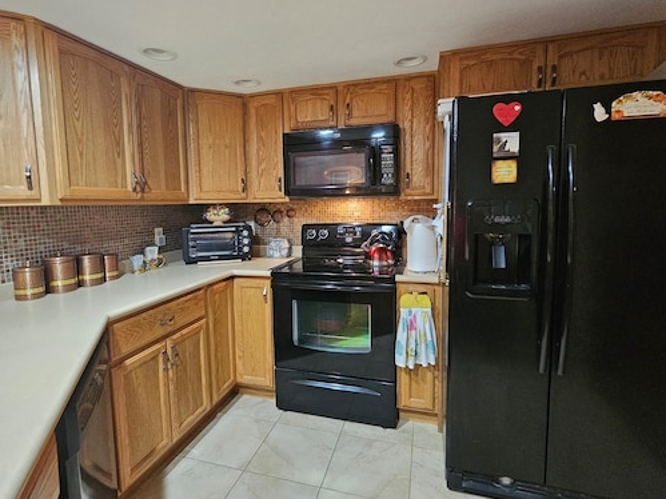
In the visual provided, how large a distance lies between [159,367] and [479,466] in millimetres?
1559

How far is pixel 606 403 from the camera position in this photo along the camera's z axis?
148cm

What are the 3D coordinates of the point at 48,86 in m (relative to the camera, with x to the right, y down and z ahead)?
(-1.23, -0.71, 1.53)

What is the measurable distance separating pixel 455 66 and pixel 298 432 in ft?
7.36

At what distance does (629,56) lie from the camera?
177 centimetres

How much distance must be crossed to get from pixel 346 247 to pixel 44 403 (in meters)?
2.05

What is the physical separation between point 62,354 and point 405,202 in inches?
85.3

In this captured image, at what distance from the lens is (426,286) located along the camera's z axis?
2050 millimetres

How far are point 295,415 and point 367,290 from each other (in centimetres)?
94

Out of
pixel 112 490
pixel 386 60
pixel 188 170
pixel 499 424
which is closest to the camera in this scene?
pixel 112 490

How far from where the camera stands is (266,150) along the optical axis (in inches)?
103

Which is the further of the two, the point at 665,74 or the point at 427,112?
the point at 427,112

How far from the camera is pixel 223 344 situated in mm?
2297

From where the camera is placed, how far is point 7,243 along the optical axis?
1.66 metres

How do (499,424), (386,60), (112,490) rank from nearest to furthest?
(112,490) < (499,424) < (386,60)

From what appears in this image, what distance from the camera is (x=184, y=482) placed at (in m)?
1.74

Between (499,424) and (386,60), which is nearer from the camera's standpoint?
(499,424)

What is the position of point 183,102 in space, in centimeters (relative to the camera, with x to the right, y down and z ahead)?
(-102, -101, 242)

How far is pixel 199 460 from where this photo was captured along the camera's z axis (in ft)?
6.18

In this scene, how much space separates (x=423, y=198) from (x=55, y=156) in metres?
2.04

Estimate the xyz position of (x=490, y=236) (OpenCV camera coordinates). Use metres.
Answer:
(0.67, -0.06, 1.56)

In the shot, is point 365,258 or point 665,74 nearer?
point 665,74

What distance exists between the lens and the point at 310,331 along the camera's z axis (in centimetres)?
226
